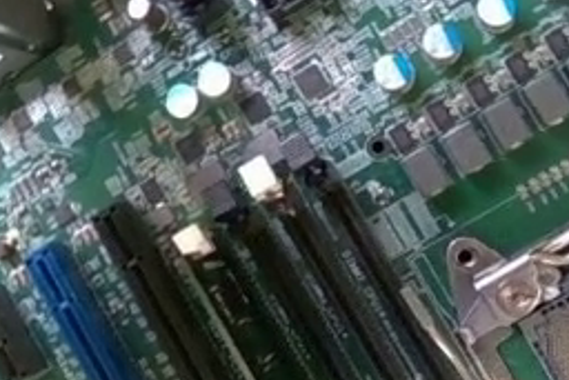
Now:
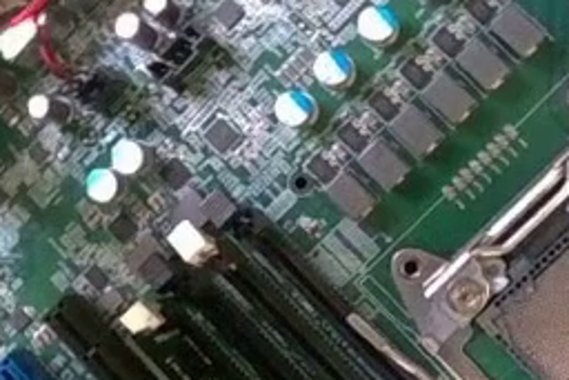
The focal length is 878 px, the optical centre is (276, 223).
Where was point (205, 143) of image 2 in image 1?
[293, 85]
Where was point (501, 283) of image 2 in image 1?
[552, 293]
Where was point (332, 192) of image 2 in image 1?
[408, 164]
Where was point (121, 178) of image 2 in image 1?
[202, 99]
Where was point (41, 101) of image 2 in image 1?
[142, 2]
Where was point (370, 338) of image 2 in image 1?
[416, 313]
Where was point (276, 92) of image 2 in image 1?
[377, 51]
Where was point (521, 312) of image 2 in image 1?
[564, 326]
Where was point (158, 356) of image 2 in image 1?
[206, 282]
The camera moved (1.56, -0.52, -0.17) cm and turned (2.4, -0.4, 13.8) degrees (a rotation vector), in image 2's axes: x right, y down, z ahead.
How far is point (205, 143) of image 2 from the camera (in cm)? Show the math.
Same point in image 1: (293, 85)
Lens distortion: small
With the camera's turn undone = (293, 85) rotated by (-2.4, 0.4, -13.8) degrees = (270, 121)
Disparity in x = 270 − 205 = 65 px
Pixels from centre = 270 − 276 = -6 px
Depth = (focal length × move right − pixels from centre × move ahead) ÷ disparity = (878 × 1.56 − (-6) × (-0.17)) ÷ 65 = (1369.68 − 1.02) ÷ 65 = 1368.66 ÷ 65 = 21.1 cm
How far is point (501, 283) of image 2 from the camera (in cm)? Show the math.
Same point in image 1: (552, 293)
Lens distortion: small
With the camera's turn undone = (552, 293) rotated by (-2.4, 0.4, -13.8) degrees = (573, 261)
Disparity in x = 573 − 501 = 72 px
Pixels from centre = 573 − 276 = 297 px
Depth = (focal length × move right − pixels from centre × move ahead) ÷ disparity = (878 × 1.56 − 297 × (-0.17)) ÷ 72 = (1369.68 − (-50.49)) ÷ 72 = 1420.17 ÷ 72 = 19.7 cm
